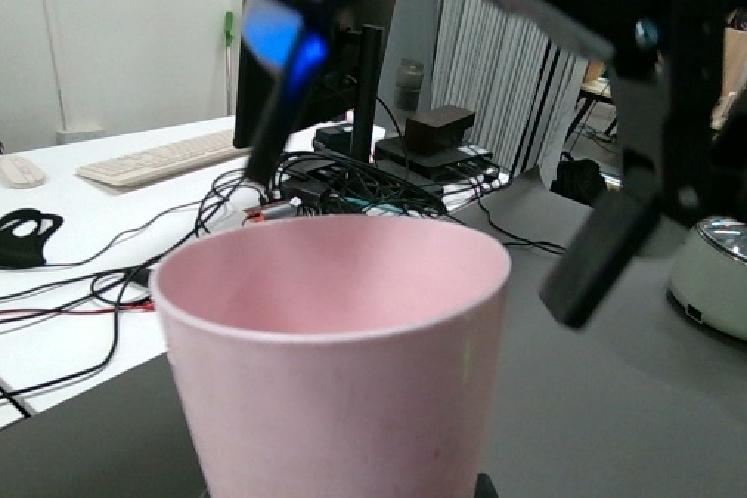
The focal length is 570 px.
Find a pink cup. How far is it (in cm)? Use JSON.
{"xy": [334, 340], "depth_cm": 8.3}
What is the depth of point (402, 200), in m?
1.14
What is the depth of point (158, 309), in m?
0.10
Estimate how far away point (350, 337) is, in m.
0.08
